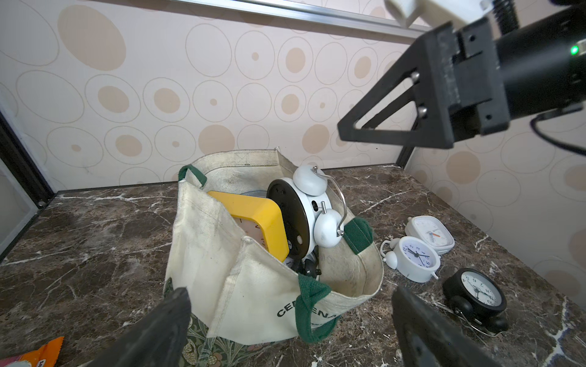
Distance from the small white clock at x=415, y=257 to the counter at x=95, y=237? No need to be exact.
About 696mm, straight-line.
Distance from the square white clock at x=431, y=233 to the black clock at x=478, y=292? No need to be exact.
About 145mm, straight-line.
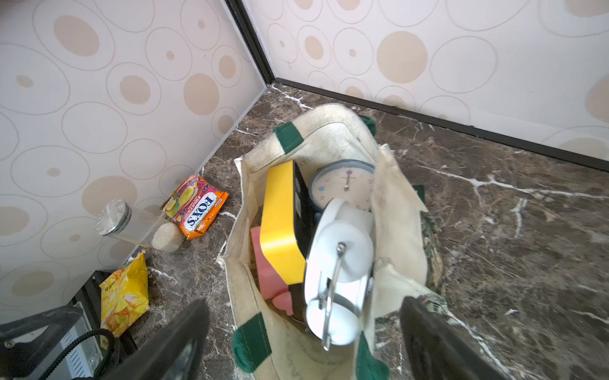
Distance from the spot at x=276, y=251 to the yellow clock at x=279, y=224? No need to be exact.
About 29mm, straight-line.
Distance from the canvas bag at x=329, y=135 to the white alarm clock at x=340, y=263? No need to be exact.
About 189mm, straight-line.
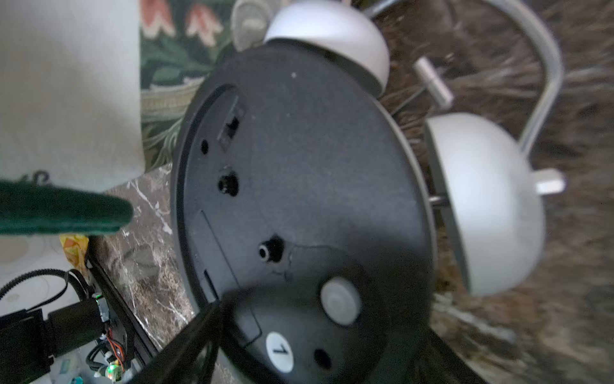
Distance from the spot at x=161, y=339 to the dark green strap at x=60, y=212? No need to be exact.
About 275mm, straight-line.
Distance from the spot at x=454, y=34 to the spot at x=185, y=199? No need to be exact.
About 132mm, straight-line.
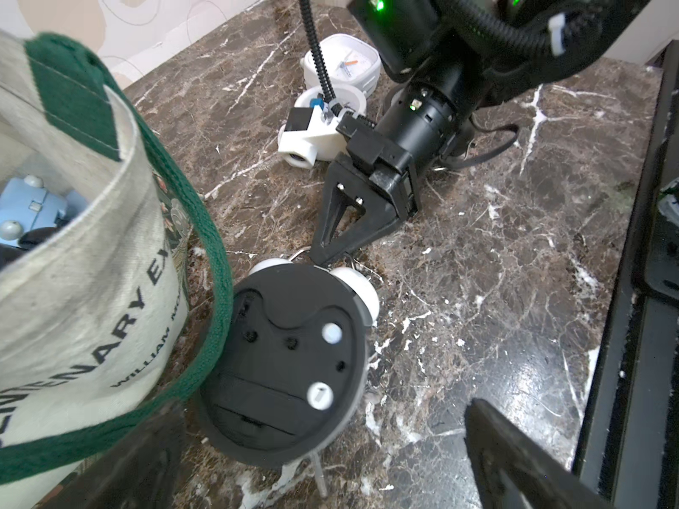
Distance from the spot at x=64, y=327 to the clock at x=286, y=352? No need to be exact.
About 88mm, straight-line.
Distance from the spot at x=70, y=303 to the spot at x=653, y=353? No need to be exact.
About 354mm, straight-line.
